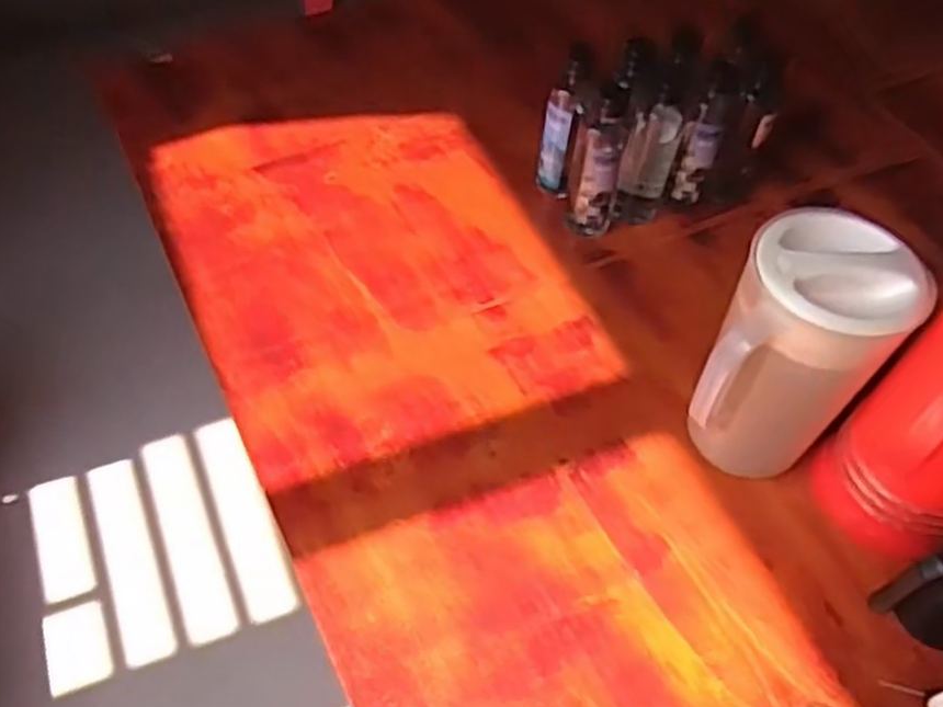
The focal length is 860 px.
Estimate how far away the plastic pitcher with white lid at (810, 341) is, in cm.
72.4
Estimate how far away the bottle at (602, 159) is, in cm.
93.1
